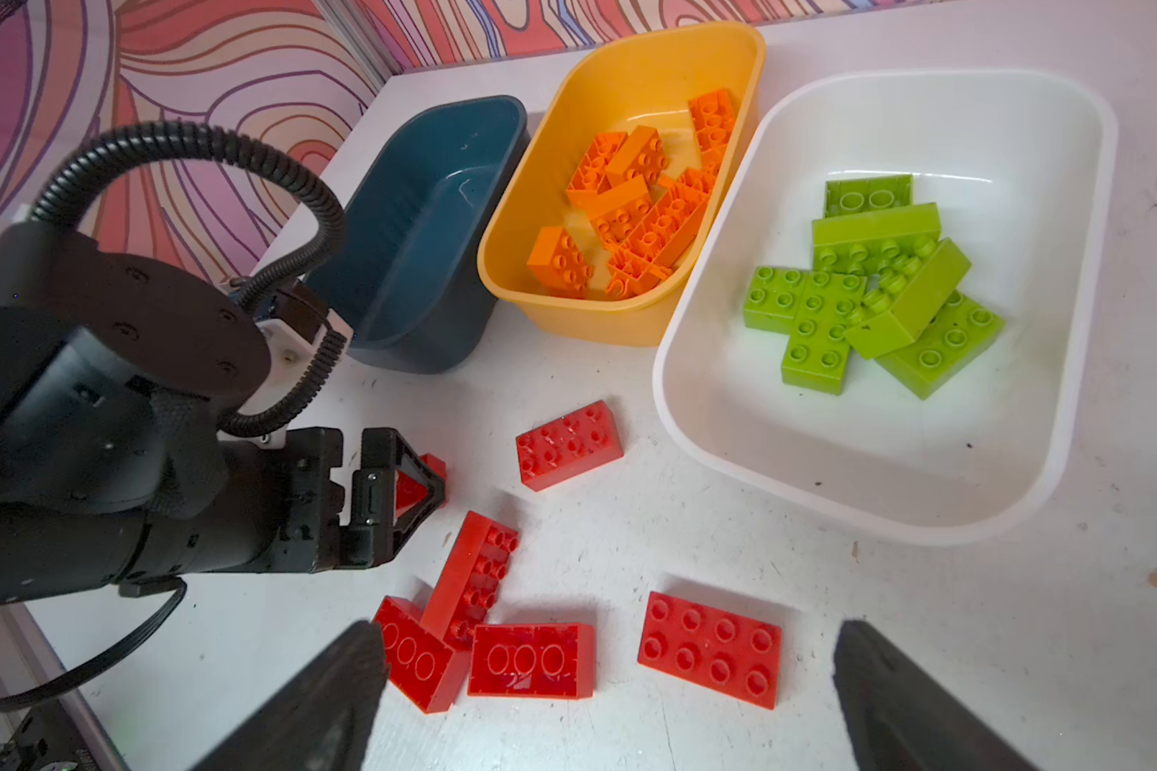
The answer for where the studs-up red brick @ (704, 645) is vertically in the image relative to the white container @ (934, 471) is down.
For the white container @ (934, 471) to get to the studs-up red brick @ (704, 645), it must be dragged across the image to the left.
